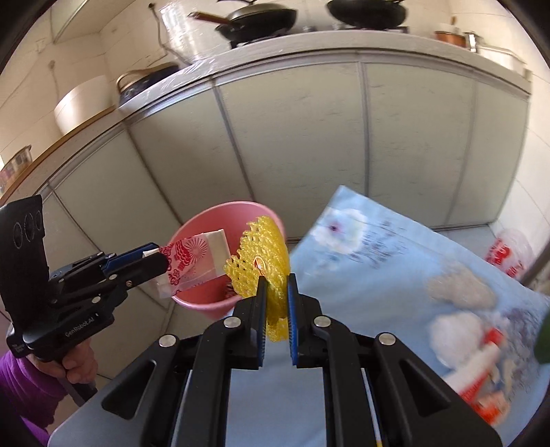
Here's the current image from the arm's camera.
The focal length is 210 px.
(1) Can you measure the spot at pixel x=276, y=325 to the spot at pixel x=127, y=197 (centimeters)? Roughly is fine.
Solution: 72 centimeters.
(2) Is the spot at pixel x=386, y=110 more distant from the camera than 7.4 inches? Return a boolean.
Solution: True
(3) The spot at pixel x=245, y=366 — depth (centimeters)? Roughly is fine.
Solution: 7 centimeters.
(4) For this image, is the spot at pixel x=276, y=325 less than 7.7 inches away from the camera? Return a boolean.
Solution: True
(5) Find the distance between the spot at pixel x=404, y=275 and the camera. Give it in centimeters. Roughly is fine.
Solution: 23 centimeters.
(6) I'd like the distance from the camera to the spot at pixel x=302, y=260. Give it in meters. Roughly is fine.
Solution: 0.28 meters.
